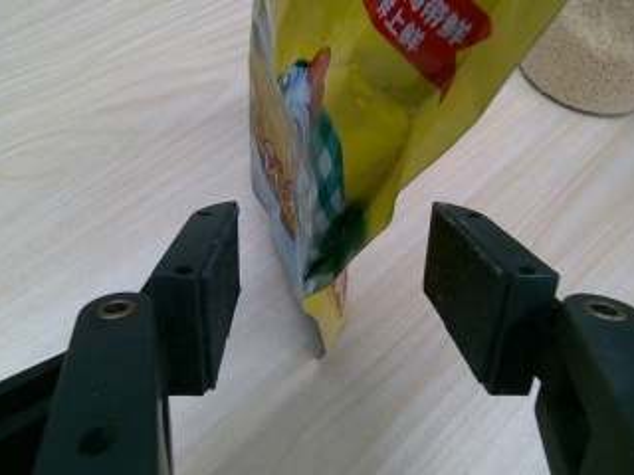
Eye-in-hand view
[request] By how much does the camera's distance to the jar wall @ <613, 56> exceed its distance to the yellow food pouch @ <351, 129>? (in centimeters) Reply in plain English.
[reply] 13.9 cm more distance.
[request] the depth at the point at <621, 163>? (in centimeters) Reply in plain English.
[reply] I'd estimate 22.6 cm.
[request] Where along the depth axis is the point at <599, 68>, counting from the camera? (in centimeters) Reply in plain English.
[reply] 22.4 cm, roughly.
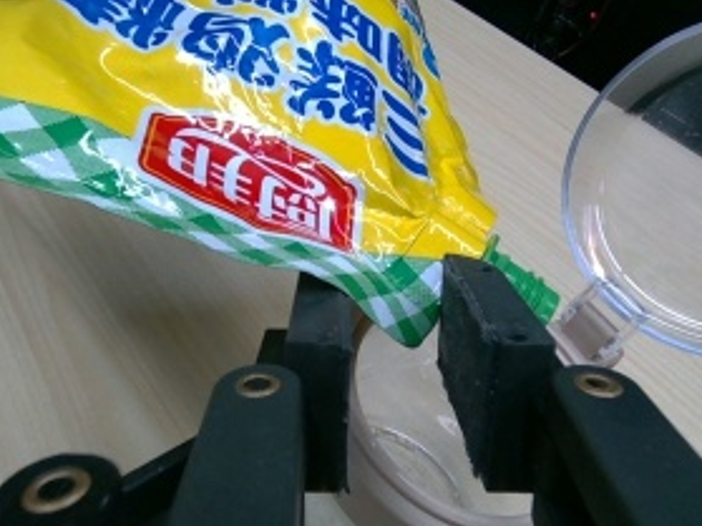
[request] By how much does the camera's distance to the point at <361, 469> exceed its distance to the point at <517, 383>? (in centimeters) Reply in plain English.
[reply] 3.3 cm more distance.
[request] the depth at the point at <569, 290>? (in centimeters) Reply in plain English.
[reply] I'd estimate 32.3 cm.
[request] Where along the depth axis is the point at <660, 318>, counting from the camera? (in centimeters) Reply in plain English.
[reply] 14.7 cm, roughly.
